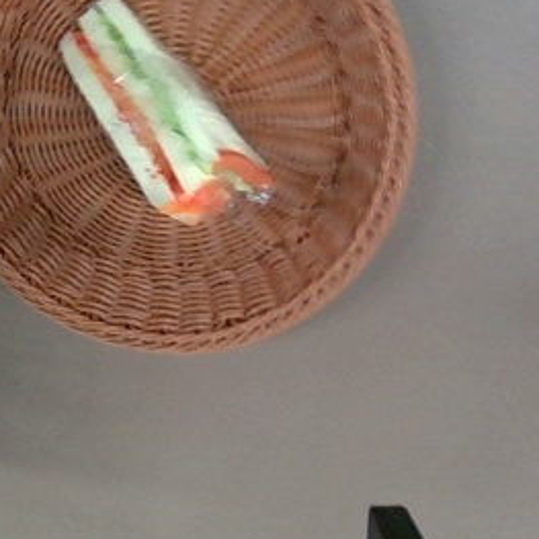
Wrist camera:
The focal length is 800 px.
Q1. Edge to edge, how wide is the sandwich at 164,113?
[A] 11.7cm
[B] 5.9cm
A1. B

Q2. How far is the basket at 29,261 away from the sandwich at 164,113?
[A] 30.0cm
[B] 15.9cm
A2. B

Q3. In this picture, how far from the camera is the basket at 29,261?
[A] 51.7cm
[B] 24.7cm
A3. A

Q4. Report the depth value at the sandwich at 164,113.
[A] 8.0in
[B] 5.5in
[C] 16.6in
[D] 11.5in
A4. C

